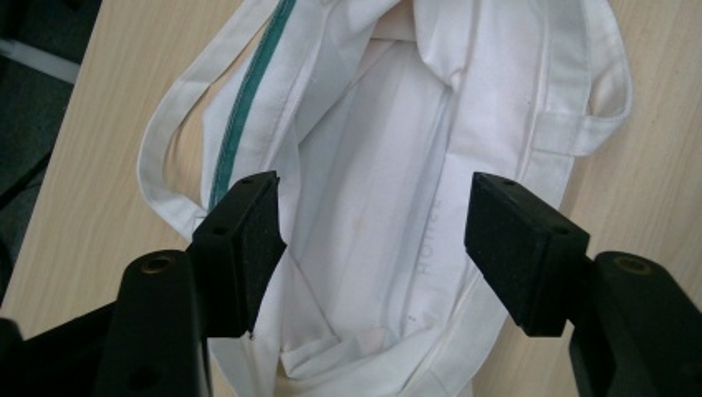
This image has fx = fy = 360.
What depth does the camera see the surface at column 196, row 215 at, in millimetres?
about 261mm

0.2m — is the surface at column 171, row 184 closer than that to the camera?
no

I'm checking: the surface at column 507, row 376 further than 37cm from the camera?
no

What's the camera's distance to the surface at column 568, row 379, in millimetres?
about 240mm

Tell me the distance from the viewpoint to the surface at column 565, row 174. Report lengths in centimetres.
about 21.0cm

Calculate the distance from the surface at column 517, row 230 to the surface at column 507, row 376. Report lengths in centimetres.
about 21.5cm

